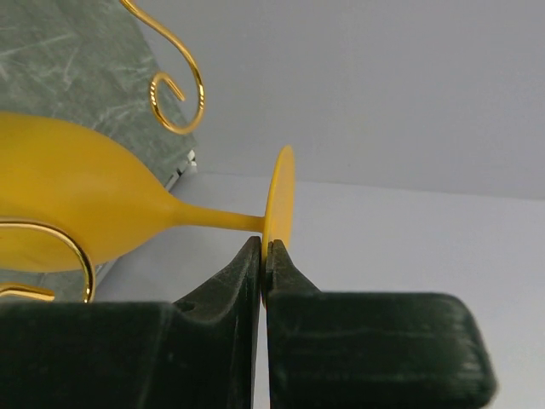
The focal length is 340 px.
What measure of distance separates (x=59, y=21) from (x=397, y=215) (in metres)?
0.472

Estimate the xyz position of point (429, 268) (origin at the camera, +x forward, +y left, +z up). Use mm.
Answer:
(396, -179, -79)

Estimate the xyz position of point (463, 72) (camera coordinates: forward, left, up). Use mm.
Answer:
(357, -199, 140)

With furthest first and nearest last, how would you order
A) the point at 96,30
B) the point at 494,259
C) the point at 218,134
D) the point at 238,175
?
the point at 238,175 > the point at 218,134 > the point at 96,30 > the point at 494,259

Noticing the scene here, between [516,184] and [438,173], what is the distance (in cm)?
9.2

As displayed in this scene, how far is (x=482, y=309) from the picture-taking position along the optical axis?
35.0 centimetres

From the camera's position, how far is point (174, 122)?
1.803 ft

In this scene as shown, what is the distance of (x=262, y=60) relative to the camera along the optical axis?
0.437 m

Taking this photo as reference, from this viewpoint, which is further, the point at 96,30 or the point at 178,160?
the point at 178,160

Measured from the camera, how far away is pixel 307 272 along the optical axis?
1.417 ft

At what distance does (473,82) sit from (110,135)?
1.462ft

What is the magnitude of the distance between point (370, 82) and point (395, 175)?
14.3 cm

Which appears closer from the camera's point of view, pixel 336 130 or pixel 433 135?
pixel 433 135

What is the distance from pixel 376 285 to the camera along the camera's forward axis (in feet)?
1.306

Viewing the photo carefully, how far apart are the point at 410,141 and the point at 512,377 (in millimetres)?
277

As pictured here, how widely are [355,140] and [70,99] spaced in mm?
362

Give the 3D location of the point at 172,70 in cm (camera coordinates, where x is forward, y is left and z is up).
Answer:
(50.5, 16.1, 19.9)

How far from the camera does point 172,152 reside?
0.555m

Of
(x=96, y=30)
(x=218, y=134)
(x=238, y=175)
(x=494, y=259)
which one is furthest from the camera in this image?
(x=238, y=175)

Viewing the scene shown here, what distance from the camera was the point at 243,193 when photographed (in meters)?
0.564

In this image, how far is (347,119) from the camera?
1.479 feet

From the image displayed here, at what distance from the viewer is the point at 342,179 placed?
1.702 ft

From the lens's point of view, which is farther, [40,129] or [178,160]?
[178,160]
